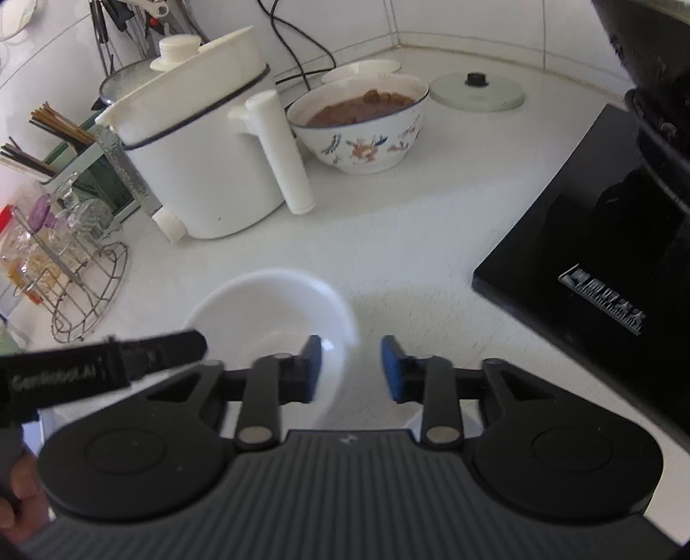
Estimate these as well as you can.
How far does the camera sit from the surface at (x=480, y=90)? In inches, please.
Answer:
15.5 in
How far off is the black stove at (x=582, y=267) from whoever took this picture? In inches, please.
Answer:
7.3 in
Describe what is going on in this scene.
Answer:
A black two-fingered gripper is held over a light kitchen counter, with an empty white bowl just beyond it. Further back are a white electric pot, a patterned bowl of brown food and a round lid, with a glossy black cooktop on the right. Chopsticks and a wire rack of glassware stand on the left.
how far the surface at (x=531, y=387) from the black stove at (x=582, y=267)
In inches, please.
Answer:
6.7 in
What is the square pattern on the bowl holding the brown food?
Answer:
It's not squares; the pattern is floral.
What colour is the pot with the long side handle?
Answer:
White, with a dark rim line.
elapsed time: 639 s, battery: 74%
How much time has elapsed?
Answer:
639 s
